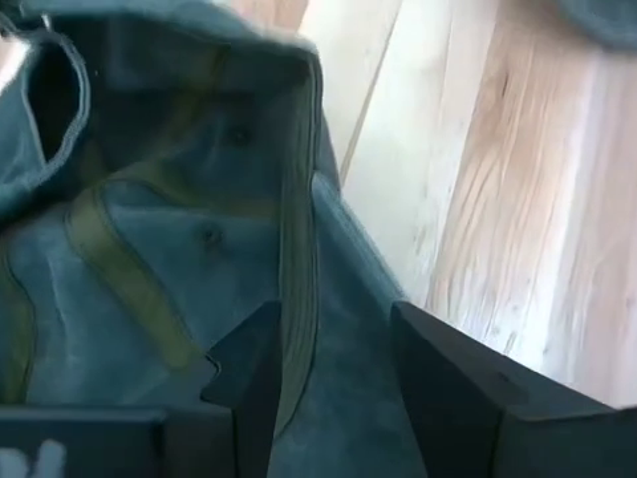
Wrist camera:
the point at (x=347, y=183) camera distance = 18.3 centimetres
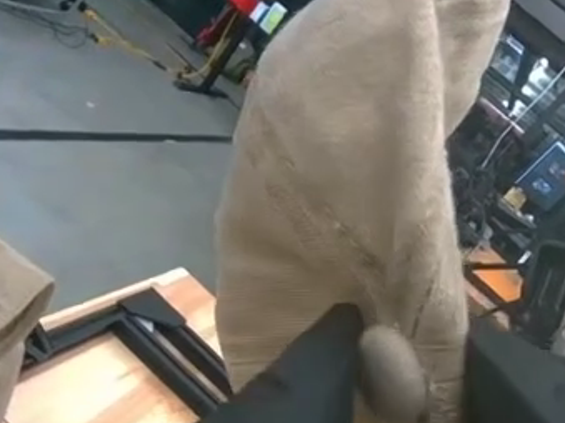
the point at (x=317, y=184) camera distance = 10.4 centimetres
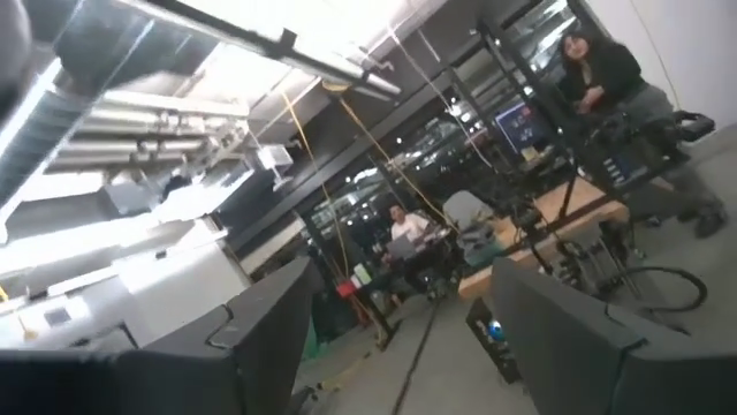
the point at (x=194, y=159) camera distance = 373.0 centimetres
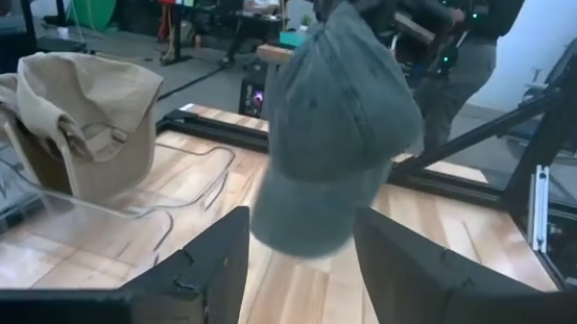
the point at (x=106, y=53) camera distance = 405.9 centimetres
